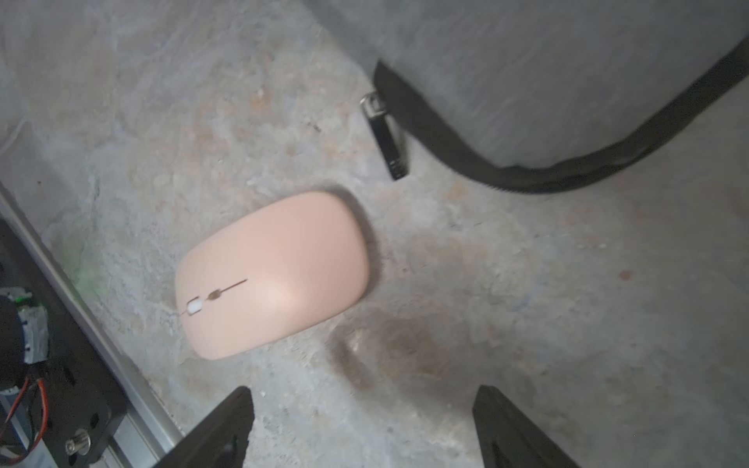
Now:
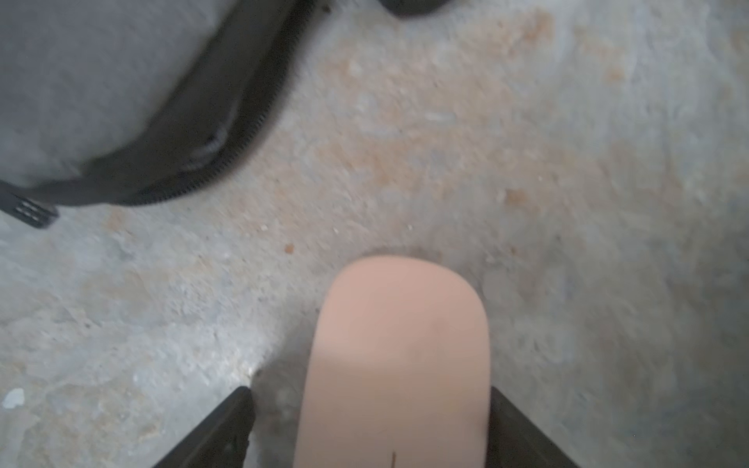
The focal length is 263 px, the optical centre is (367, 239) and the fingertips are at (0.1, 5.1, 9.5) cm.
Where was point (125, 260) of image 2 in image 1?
[452, 228]
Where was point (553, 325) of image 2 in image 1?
out of view
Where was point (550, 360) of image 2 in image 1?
out of view
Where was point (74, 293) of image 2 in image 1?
[402, 241]
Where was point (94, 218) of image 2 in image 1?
[437, 185]
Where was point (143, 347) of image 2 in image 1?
[444, 305]
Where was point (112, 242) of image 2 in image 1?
[446, 210]
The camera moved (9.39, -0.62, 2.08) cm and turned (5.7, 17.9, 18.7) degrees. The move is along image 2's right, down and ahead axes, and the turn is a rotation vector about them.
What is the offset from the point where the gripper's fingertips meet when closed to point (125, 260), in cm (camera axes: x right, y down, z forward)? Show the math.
Match in image 1: (452, 228)
Lens distortion: small
Without the rotation = (452, 228) rotated by (-5.7, -17.9, -18.7) degrees = (365, 241)
Disparity in x = 365 − 125 = 240 px
Pixels from centre = 365 − 367 = -2 px
Depth = (focal length × move right − pixels from centre × move ahead) / disparity = (263 × 9.39 − (-2) × 2.08) / 240 = (2469.57 − (-4.16)) / 240 = 2473.73 / 240 = 10.3 cm
Right of the camera = (x − centre x) × depth / focal length = (125 − 367) × 10.3 / 263 = -9.5 cm
Down from the camera = (y − centre y) × depth / focal length = (260 − 239) × 10.3 / 263 = 0.8 cm
Offset = (right, down, depth) − fingertips = (-9.5, 0.8, 10.3) − (0.1, 5.1, 9.5) = (-9.6, -4.3, 0.8) cm
Between the fingers? no
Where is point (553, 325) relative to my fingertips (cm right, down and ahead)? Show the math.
Match in image 1: out of view, so can't triangulate
Depth by eye ≈ 10.2 cm
Right of the camera ≈ 7.3 cm
Down from the camera ≈ 3.1 cm
Offset = (right, down, depth) − fingertips = (7.3, 3.1, 10.2) − (0.1, 5.1, 9.5) = (7.2, -2.0, 0.7) cm
Between the fingers? no
